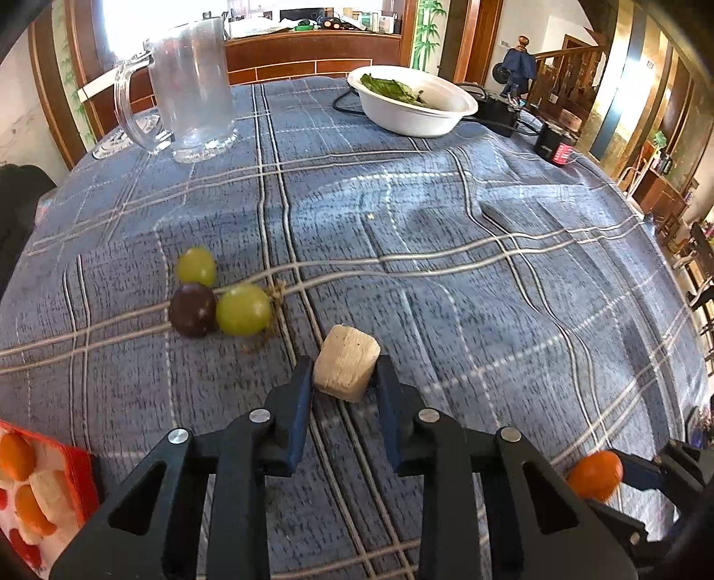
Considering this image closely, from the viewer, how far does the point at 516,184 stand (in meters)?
0.22

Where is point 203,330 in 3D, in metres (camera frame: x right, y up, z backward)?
(-0.070, -0.019, -0.125)

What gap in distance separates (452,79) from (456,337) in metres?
1.19

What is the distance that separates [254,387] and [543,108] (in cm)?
370.7

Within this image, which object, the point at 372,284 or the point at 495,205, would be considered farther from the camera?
the point at 495,205

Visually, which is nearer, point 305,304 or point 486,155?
point 305,304

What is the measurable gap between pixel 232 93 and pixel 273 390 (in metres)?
0.47

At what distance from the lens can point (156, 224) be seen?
0.14 metres

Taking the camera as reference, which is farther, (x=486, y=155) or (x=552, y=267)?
(x=486, y=155)

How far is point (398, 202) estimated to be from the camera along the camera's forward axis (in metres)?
0.19

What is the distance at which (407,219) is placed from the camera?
0.19 meters

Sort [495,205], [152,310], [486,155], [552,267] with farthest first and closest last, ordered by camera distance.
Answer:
[486,155]
[495,205]
[552,267]
[152,310]

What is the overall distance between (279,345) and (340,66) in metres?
0.98

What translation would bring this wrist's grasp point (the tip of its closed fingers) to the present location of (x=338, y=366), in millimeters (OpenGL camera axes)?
(-2, 5, 23)

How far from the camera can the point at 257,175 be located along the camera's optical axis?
211 millimetres

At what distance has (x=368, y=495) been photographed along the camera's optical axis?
95 mm

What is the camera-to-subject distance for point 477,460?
6.3cm

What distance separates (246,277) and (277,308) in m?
0.03

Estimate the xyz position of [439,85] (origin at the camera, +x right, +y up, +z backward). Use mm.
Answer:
(125, 268, -265)

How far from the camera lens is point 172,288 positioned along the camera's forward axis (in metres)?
0.15

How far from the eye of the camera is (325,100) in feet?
1.05

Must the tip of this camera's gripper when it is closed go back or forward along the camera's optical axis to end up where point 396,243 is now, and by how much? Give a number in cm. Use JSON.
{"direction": "forward", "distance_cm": 4.2}

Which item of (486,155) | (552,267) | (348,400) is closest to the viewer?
(348,400)

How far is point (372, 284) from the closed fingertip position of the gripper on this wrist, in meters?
0.05

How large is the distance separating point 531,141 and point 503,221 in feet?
0.91

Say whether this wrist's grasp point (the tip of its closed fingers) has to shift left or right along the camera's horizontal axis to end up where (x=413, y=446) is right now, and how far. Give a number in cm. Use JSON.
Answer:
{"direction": "right", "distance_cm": 2.1}

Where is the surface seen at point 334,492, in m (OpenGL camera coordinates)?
(-0.004, -0.086, -0.096)
